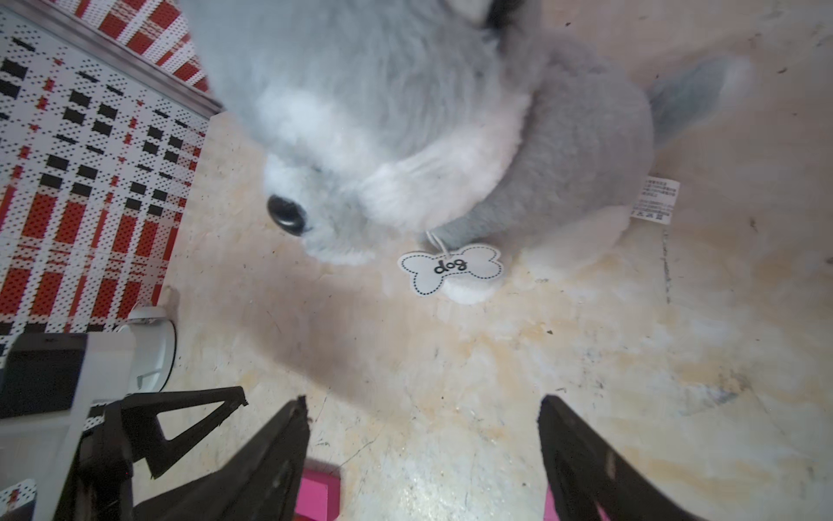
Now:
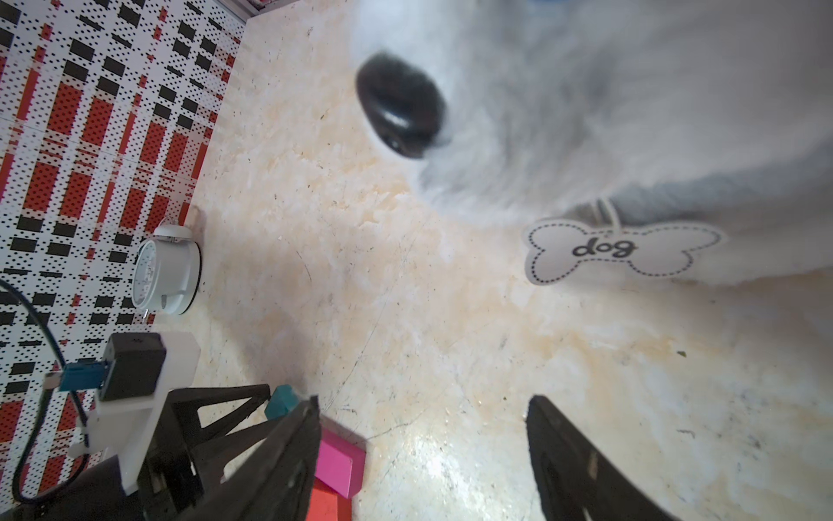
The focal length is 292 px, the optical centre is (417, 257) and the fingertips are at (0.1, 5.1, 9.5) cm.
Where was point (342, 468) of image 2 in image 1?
[319, 497]
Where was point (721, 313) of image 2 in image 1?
[567, 298]
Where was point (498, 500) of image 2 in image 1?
[447, 486]
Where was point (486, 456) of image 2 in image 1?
[434, 451]
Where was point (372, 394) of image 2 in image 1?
[341, 423]
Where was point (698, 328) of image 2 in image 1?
[556, 312]
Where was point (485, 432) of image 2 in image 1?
[432, 430]
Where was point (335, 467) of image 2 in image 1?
[311, 498]
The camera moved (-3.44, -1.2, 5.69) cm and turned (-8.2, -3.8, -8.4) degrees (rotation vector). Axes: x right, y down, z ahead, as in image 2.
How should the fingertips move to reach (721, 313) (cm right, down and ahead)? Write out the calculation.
In image 1: (567, 298)
Lens distortion: small
With the camera's turn undone = (567, 298) rotated by (8.2, 3.8, 8.4) degrees = (585, 280)
Parallax in x = 585 - 721 = -136 px
Pixels from centre = 585 - 417 = 168 px
Depth = (focal length · move right - pixels from centre · move ahead) / parallax = (292 · (-3.44) - 168 · 5.69) / (-136) = (-1004.48 - 955.92) / (-136) = -1960.4 / (-136) = 14.4 cm
Right of the camera ≈ 15.0 cm
Down from the camera ≈ 2.6 cm
Offset = (right, down, depth) - fingertips = (15.0, 2.6, 14.4) - (0.1, 5.1, 9.5) = (14.9, -2.5, 4.9) cm
Between the fingers? no
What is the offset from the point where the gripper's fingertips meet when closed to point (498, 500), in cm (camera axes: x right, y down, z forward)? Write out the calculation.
In image 1: (447, 486)
Lens distortion: small
With the camera's turn undone = (447, 486) rotated by (8.2, 3.8, 8.4) degrees = (435, 429)
Parallax in y = 429 - 500 = -71 px
Pixels from centre = 429 - 257 = 172 px
Depth = (focal length · move down - pixels from centre · move ahead) / parallax = (292 · (-1.2) - 172 · 5.69) / (-71) = (-350.4 - 978.68) / (-71) = -1329.08 / (-71) = 18.7 cm
Right of the camera ≈ 5.2 cm
Down from the camera ≈ 14.6 cm
Offset = (right, down, depth) - fingertips = (5.2, 14.6, 18.7) - (0.1, 5.1, 9.5) = (5.1, 9.5, 9.2) cm
Between the fingers? no
